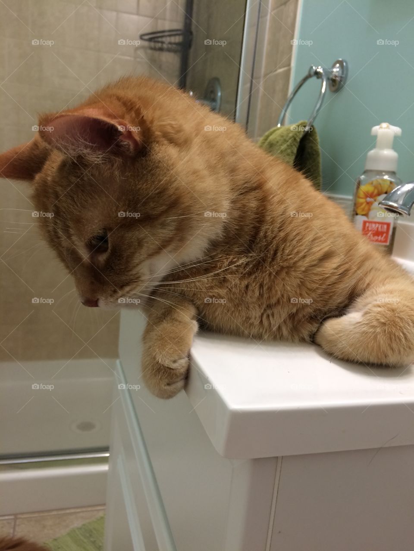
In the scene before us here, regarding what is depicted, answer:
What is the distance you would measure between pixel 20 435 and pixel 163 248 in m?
1.20

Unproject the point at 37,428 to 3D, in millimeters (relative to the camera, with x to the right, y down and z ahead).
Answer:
(-610, 550, 1477)

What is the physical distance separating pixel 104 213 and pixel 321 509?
0.43 metres

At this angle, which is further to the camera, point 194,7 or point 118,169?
point 194,7

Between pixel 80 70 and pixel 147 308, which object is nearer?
pixel 147 308

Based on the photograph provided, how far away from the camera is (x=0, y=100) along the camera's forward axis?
157 cm

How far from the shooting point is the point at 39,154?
69 cm

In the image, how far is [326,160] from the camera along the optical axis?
1.09 meters

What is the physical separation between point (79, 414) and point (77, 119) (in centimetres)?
134

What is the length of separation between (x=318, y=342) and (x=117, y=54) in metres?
1.60

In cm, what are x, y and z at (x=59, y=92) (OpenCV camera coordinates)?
(-59, -73, 163)

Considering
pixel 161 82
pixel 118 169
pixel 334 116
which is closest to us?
pixel 118 169

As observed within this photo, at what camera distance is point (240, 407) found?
1.05ft

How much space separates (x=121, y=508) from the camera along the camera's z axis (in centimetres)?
80

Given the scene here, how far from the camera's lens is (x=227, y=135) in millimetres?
640

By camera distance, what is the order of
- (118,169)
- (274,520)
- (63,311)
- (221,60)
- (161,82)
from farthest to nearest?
(63,311)
(221,60)
(161,82)
(118,169)
(274,520)

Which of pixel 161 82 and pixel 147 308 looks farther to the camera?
pixel 161 82

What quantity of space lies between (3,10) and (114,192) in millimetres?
1430

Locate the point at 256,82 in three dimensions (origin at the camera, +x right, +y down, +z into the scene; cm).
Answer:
(17, -65, 139)

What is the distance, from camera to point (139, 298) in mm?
606

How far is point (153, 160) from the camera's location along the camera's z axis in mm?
560

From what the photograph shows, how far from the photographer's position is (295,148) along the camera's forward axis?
37.0 inches

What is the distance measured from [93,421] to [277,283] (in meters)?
1.25
